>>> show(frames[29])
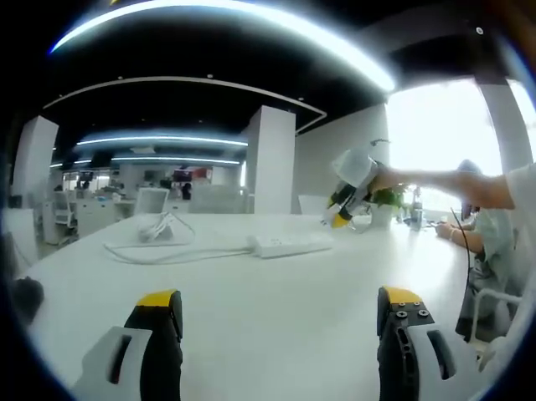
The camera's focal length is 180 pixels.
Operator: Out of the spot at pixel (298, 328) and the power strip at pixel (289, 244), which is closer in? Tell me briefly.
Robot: The spot at pixel (298, 328) is in front.
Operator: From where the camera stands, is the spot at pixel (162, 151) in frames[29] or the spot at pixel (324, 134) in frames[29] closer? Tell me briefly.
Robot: Going with the spot at pixel (324, 134) in frames[29].
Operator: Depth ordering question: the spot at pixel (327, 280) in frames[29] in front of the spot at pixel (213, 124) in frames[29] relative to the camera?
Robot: yes
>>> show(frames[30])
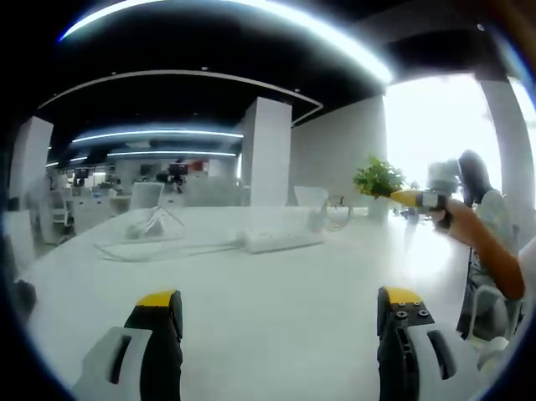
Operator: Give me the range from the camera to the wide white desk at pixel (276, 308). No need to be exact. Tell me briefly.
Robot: Maybe 17 centimetres.
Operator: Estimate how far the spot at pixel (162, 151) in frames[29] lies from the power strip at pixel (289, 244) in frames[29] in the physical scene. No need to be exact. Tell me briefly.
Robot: I get 494 centimetres.
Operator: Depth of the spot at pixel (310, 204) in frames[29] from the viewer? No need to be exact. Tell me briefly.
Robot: 160 centimetres, roughly.
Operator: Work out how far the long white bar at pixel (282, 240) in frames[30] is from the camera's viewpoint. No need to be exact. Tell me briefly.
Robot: Its depth is about 36 centimetres.
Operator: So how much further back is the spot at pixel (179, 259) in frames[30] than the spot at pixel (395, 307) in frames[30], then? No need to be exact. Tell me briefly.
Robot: 19 centimetres behind.
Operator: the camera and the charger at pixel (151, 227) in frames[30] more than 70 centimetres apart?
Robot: no
